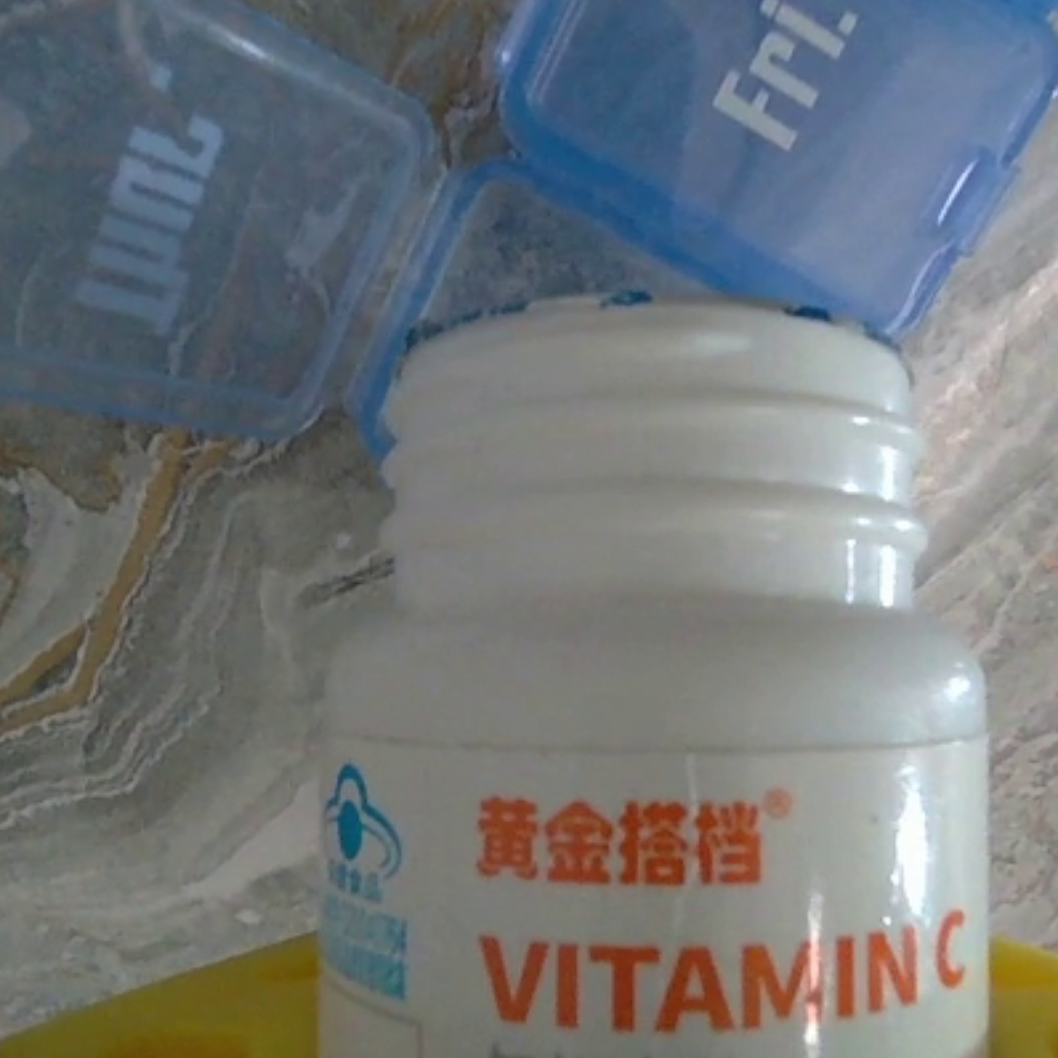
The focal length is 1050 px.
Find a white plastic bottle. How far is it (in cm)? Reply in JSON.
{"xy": [655, 780], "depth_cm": 5.6}
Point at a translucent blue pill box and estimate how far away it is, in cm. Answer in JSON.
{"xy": [70, 182], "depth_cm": 9.6}
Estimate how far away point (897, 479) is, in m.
0.068
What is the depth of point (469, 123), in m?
0.098
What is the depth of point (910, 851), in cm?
6.1
